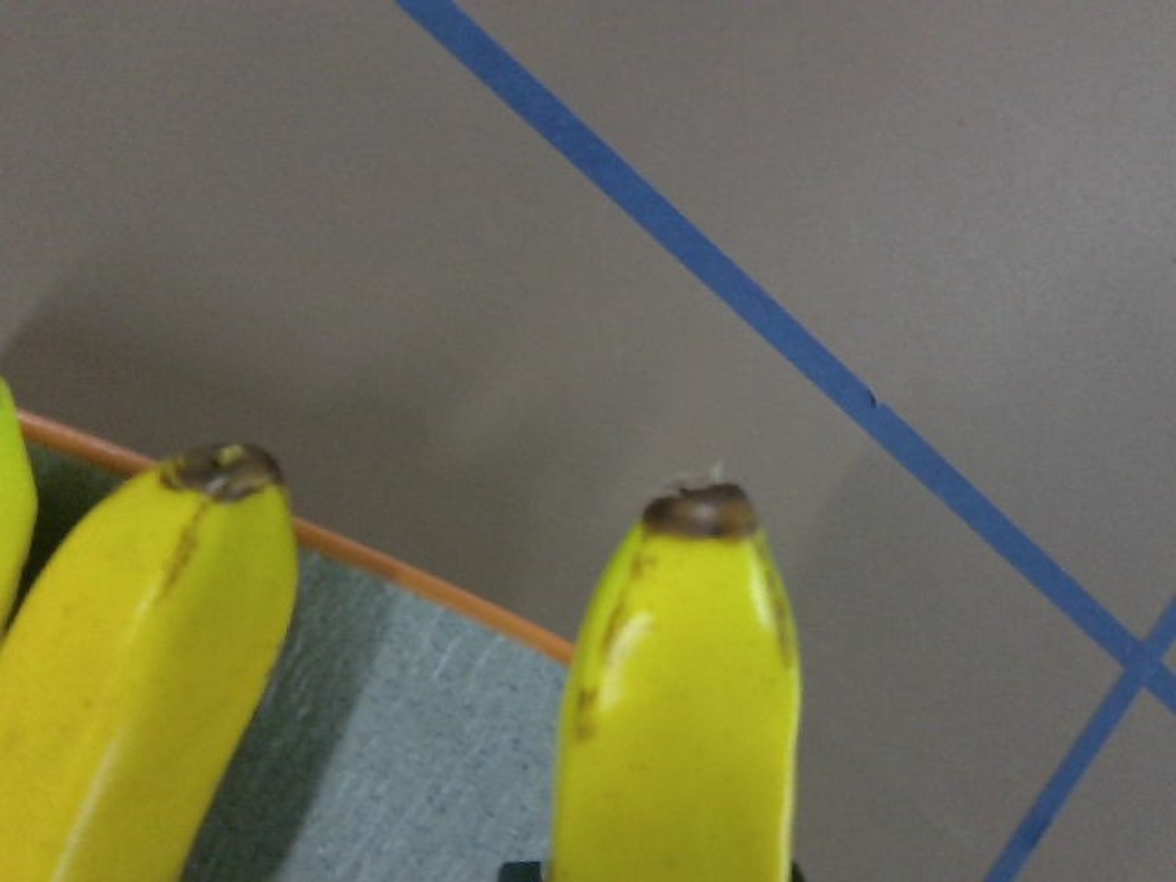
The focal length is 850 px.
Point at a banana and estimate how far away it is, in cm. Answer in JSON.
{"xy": [140, 647], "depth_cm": 12.6}
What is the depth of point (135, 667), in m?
0.126
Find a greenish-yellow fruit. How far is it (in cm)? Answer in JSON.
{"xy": [19, 495], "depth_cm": 13.2}
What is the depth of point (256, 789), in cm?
17.2
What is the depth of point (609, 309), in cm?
22.8
